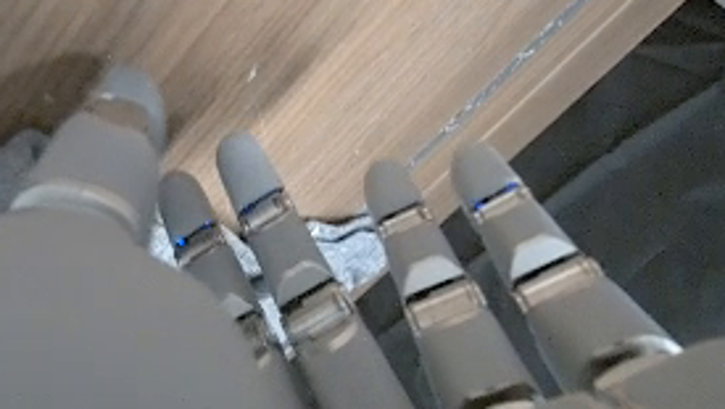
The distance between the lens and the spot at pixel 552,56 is 46.0 cm.
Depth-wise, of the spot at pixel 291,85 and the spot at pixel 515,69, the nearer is the spot at pixel 291,85.
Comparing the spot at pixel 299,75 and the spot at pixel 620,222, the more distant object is the spot at pixel 620,222.
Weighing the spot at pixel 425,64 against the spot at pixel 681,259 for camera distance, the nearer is the spot at pixel 425,64.
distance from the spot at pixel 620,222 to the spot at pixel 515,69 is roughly 27.4 cm
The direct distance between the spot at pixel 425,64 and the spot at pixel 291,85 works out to 10.0 cm.
